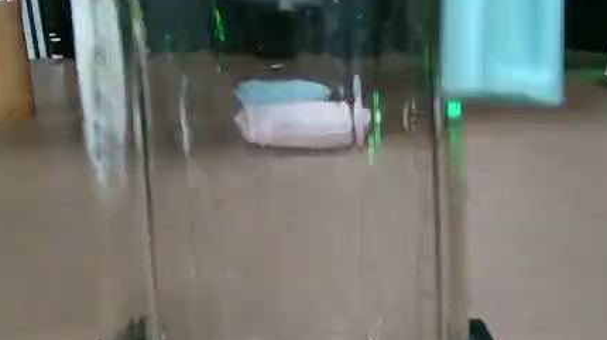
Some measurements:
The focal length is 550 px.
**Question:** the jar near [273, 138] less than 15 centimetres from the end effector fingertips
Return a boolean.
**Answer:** True

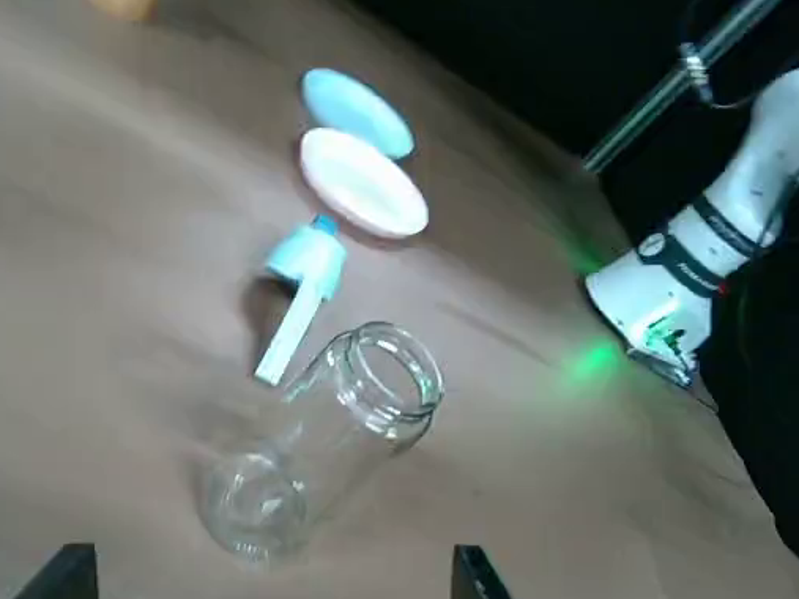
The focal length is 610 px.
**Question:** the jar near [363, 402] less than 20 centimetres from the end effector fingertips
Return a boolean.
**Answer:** True

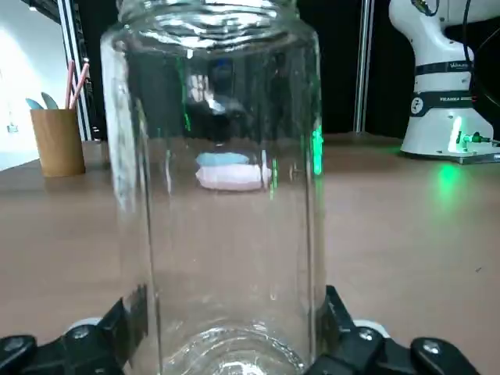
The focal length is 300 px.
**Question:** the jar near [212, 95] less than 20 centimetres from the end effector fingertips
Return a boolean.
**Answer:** True

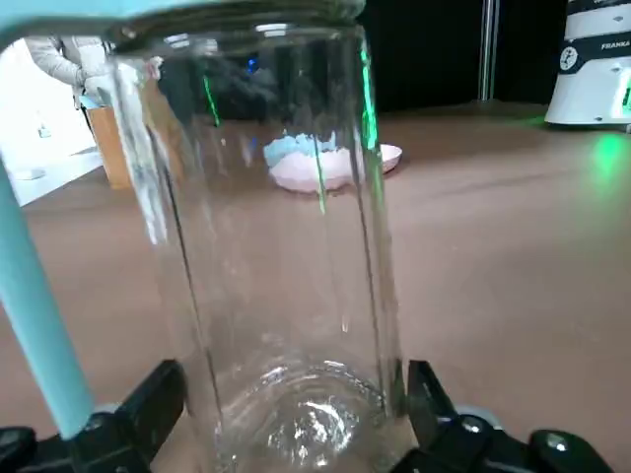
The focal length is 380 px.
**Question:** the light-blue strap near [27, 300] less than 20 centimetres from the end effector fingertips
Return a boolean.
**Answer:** True

